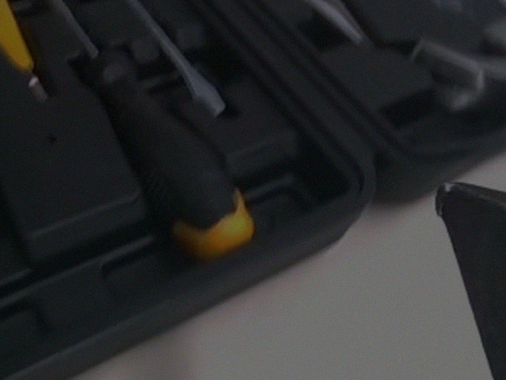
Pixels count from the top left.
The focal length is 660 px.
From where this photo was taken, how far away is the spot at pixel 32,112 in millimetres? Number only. 205
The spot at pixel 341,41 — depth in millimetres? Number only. 261
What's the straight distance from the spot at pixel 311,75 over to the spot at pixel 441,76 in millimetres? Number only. 57
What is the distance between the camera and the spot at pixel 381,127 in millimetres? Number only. 225
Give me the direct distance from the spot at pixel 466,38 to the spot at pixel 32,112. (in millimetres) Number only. 174
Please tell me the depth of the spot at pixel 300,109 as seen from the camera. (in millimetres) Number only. 228
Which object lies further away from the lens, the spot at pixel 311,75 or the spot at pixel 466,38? spot at pixel 466,38
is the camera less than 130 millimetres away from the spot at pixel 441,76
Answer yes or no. no
